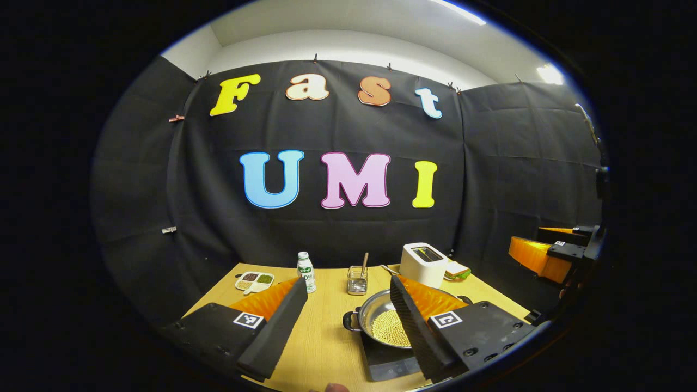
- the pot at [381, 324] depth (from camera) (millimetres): 354
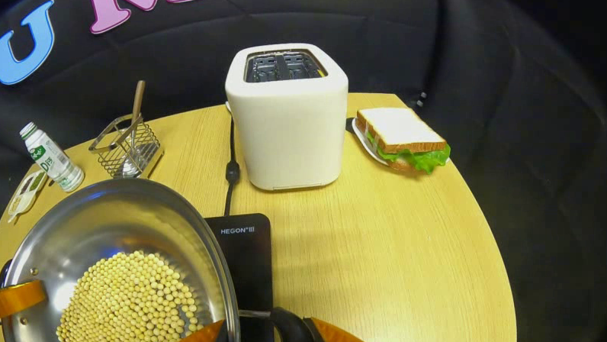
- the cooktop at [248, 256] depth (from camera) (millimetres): 204
